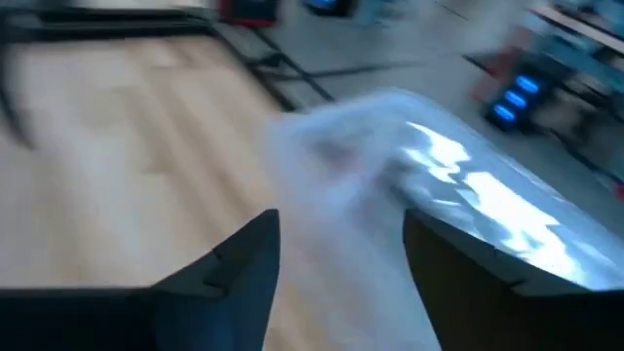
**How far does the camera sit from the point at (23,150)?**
34.3 centimetres

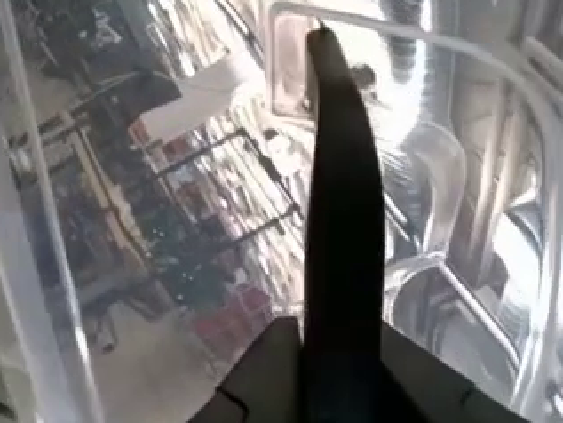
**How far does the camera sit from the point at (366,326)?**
7.6 centimetres

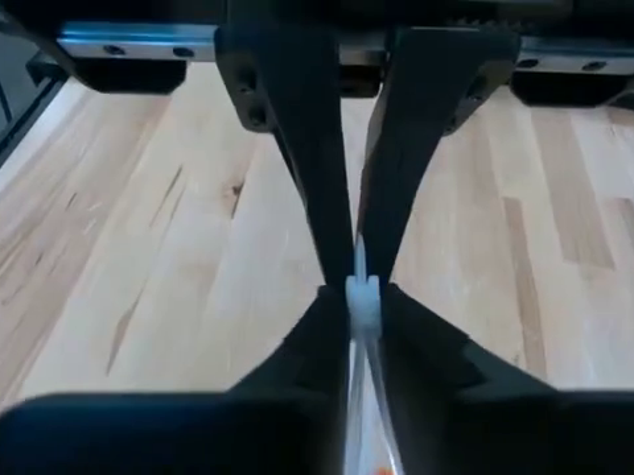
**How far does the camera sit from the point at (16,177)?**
32.4 centimetres

